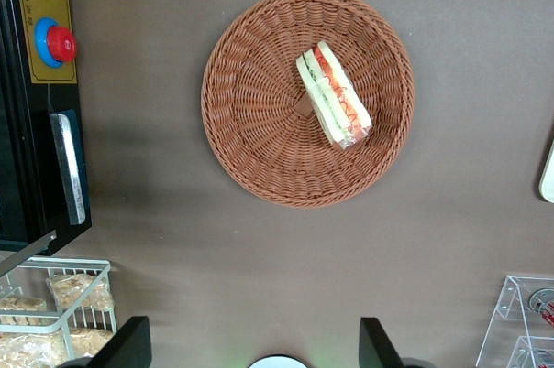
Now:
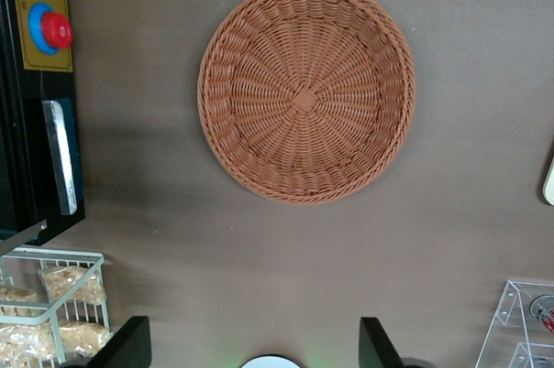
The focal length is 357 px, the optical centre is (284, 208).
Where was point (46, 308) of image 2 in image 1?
[57, 317]
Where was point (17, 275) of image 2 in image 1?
[26, 284]
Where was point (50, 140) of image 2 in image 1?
[58, 152]
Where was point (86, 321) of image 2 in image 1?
[94, 328]
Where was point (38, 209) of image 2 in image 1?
[47, 219]
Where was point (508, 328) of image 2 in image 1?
[508, 321]
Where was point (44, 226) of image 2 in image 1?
[54, 236]
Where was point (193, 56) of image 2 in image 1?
[196, 65]
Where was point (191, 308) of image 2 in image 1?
[197, 312]
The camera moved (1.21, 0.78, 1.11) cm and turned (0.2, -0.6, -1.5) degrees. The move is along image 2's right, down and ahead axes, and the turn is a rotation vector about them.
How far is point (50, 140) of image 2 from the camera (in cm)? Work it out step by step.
Match in image 1: (58, 152)
Lens distortion: small
With the camera's turn undone = (58, 152) rotated by (-0.2, 0.6, 1.5) degrees = (65, 148)
Disparity in x = 65 - 50 = 15 px
Pixels from centre = 65 - 284 = -219 px
Depth = (focal length * move right - pixels from centre * move ahead) / disparity = (357 * 1.21 - (-219) * 1.11) / 15 = (431.97 - (-243.09)) / 15 = 675.06 / 15 = 45.0 cm
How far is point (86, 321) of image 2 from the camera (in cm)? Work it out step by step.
Match in image 1: (94, 328)
Lens distortion: small
With the camera's turn undone = (94, 328) rotated by (-0.2, 0.6, 1.5) degrees = (95, 324)
Disparity in x = 95 - 86 = 9 px, too small to triangulate
Estimated depth ~ 68.5 cm
